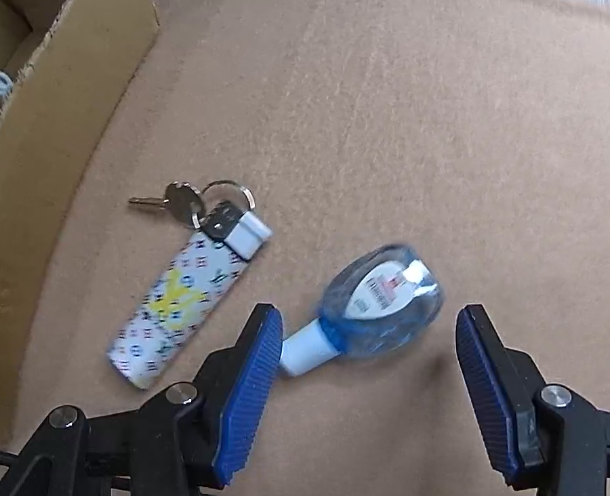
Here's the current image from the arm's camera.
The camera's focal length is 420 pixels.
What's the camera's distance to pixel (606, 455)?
51mm.
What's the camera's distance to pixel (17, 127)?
137mm.
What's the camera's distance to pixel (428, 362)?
132mm.
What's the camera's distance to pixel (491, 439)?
72mm.
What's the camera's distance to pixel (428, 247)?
141mm.
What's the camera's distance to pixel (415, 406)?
130mm.
